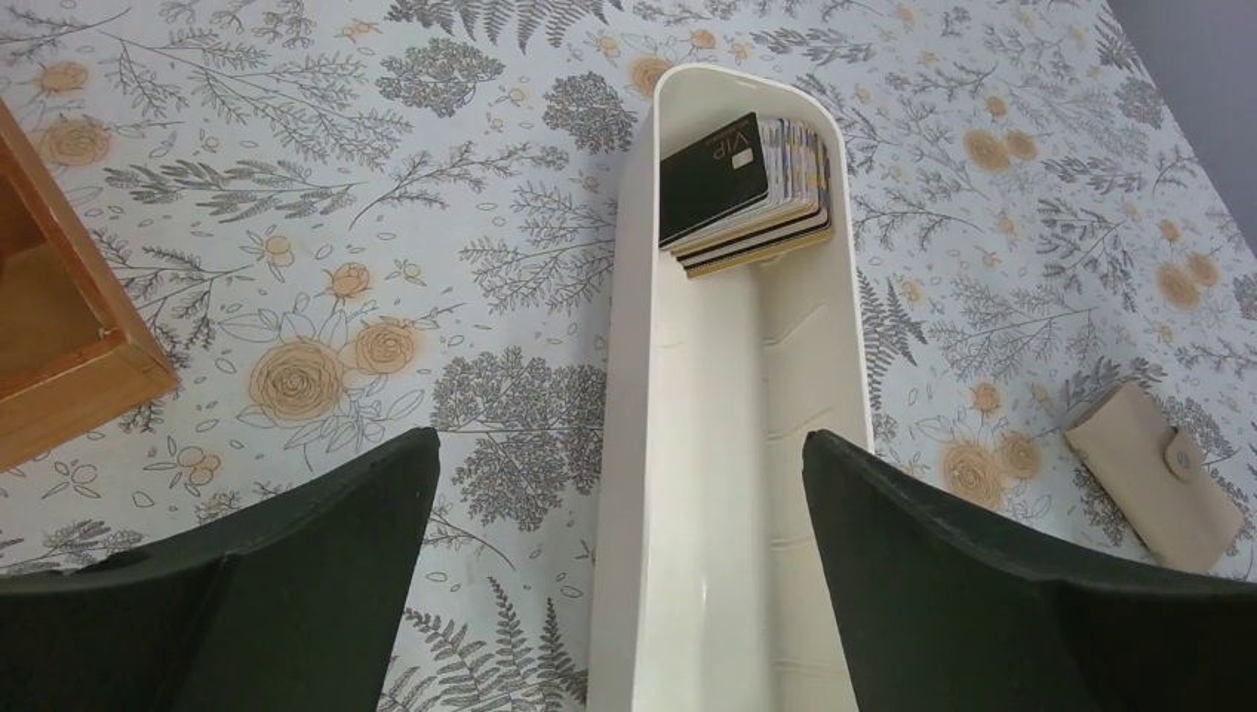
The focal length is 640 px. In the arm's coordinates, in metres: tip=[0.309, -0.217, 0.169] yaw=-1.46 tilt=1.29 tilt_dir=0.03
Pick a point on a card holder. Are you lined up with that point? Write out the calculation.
Card holder: pixel (1140, 453)
Spot straight below the gripper: (531, 537)
Gap right in the image ≈ 0.366 m
Gap up in the image ≈ 0.063 m
Image right, in the arm's axes = (cos(yaw), sin(yaw)) = (cos(-1.46), sin(-1.46)) = (0.111, -0.994)
Image up, in the arm's axes = (-sin(yaw), cos(yaw)) = (0.994, 0.111)
Move = gap right · image right + gap up · image up = 0.366 · (0.111, -0.994) + 0.063 · (0.994, 0.111) = (0.103, -0.357) m
Target = tip + move = (0.309, -0.217) + (0.103, -0.357) = (0.412, -0.574) m
Length of the move = √(0.103² + (-0.357)²) = 0.372 m
Lined up (within 0.02 m)? 0.372 ≥ 0.02, so no
